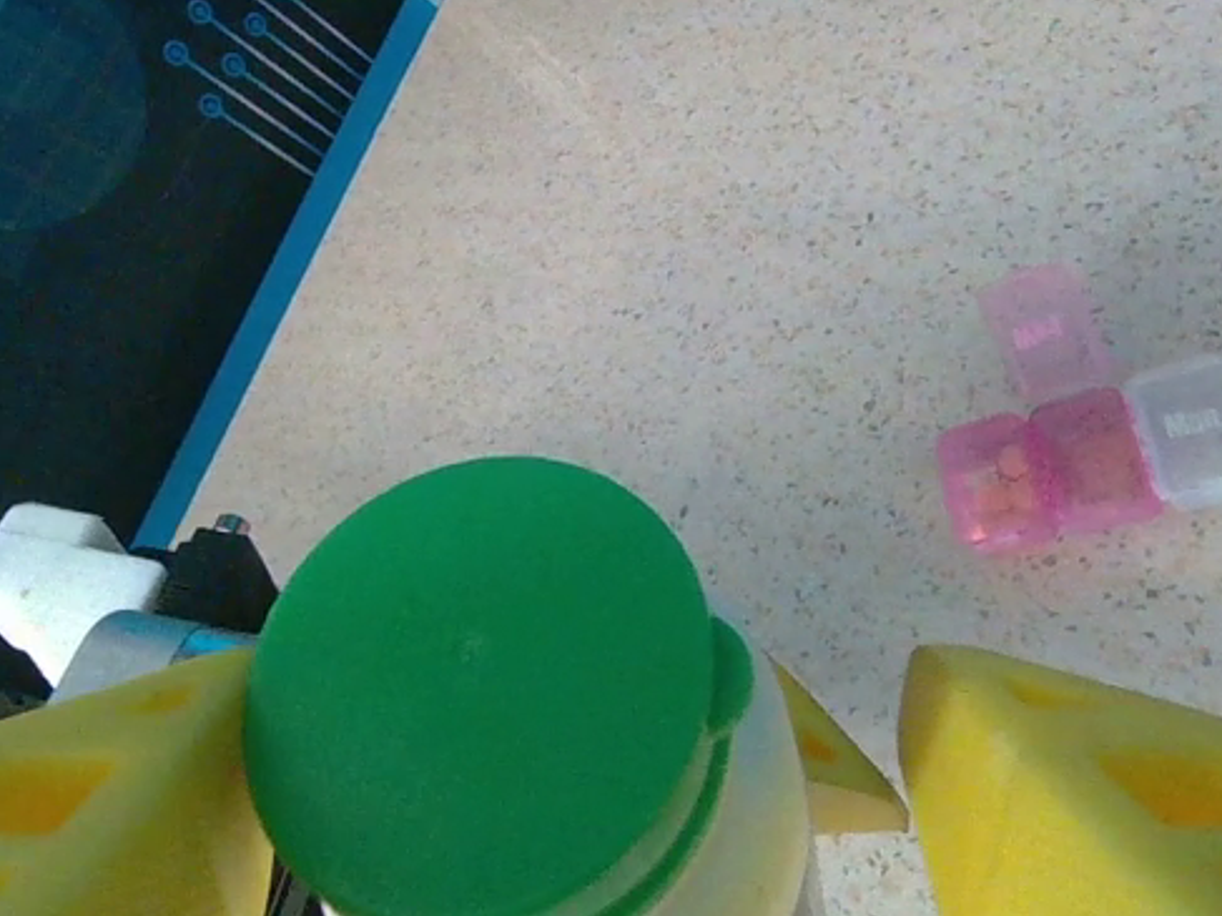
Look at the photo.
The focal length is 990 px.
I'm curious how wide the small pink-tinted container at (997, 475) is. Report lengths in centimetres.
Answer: I'd estimate 3.3 cm.
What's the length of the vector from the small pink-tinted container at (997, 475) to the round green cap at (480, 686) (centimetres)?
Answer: It's about 26.2 cm.
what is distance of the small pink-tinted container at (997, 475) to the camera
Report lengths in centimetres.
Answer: The camera is 30.0 cm from the small pink-tinted container at (997, 475).
